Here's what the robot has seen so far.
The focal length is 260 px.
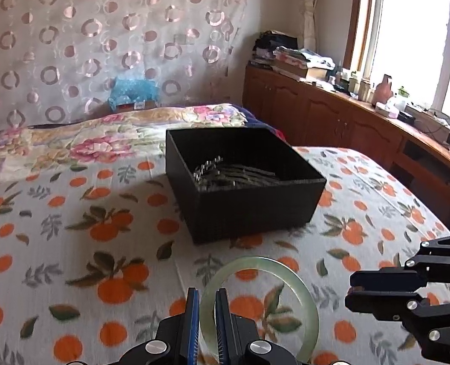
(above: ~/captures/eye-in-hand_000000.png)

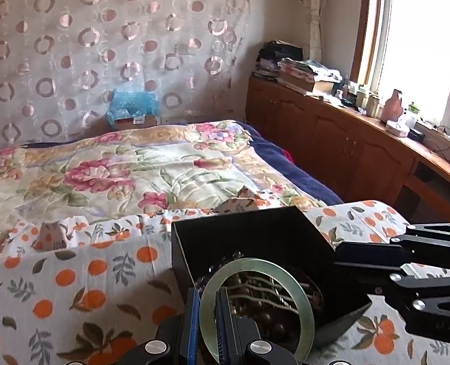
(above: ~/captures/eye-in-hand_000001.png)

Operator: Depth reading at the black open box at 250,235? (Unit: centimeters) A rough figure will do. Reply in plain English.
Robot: I'd say 24 cm.
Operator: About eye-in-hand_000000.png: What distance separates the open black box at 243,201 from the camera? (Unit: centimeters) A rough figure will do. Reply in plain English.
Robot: Somewhere near 21 cm.
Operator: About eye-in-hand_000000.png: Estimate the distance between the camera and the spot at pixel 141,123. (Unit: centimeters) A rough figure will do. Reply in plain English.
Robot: Approximately 124 cm.
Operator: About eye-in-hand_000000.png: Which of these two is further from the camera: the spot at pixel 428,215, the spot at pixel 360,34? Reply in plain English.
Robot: The spot at pixel 360,34, by depth.
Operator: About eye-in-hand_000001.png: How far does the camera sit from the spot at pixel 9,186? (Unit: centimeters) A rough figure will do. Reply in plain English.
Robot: About 77 cm.
